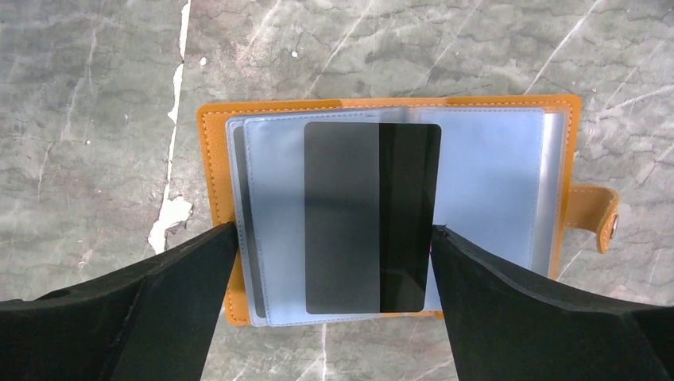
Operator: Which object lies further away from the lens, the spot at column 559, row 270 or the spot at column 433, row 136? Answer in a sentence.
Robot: The spot at column 559, row 270 sits farther back.
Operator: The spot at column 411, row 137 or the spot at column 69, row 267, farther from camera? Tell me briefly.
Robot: the spot at column 69, row 267
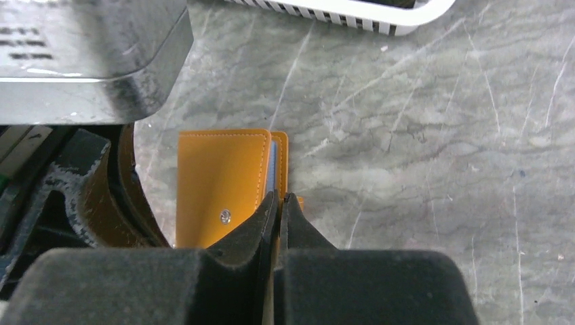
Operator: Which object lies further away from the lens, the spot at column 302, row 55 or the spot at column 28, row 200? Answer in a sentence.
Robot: The spot at column 302, row 55 sits farther back.
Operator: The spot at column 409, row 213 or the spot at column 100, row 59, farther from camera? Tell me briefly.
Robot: the spot at column 409, row 213
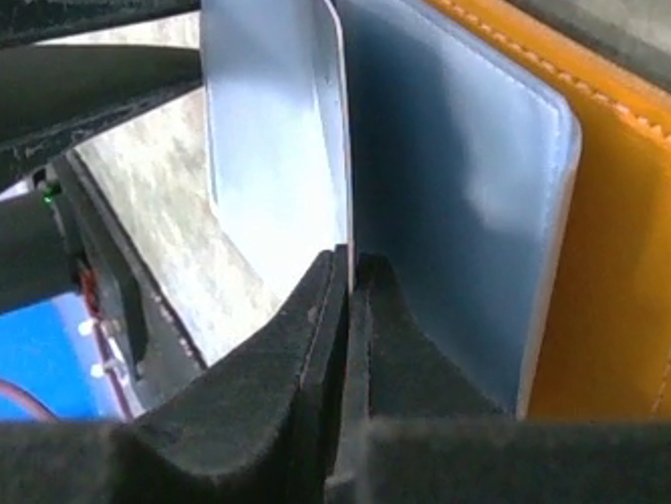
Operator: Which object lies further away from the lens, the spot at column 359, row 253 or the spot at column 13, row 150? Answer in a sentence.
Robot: The spot at column 13, row 150 sits farther back.
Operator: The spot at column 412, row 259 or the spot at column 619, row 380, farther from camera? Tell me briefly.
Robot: the spot at column 412, row 259
